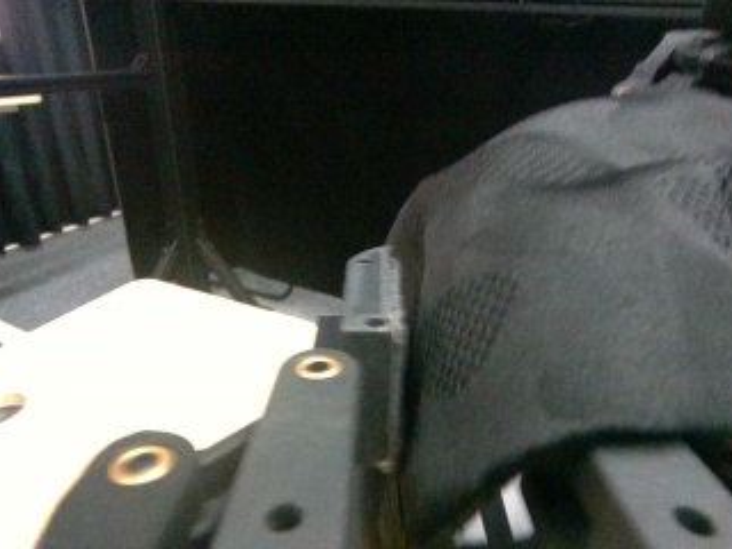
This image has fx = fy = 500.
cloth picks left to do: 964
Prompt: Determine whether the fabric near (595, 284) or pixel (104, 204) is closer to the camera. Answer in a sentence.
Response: The fabric near (595, 284) is the nearer one.

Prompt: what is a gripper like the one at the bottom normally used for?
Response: grabbing and holding things

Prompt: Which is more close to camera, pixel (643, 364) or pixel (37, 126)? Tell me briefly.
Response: Looks like pixel (643, 364).

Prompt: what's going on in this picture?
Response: a robot gripper seems to be holding a piece of dark grey cloth with mesh patches, next to a bright white surface with a black panel behind.

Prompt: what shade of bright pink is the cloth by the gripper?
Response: it's not pink, it's dark grey

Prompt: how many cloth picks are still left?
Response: there are 964 cloth picks left.

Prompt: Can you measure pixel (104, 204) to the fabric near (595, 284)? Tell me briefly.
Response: roughly 267.6 centimetres

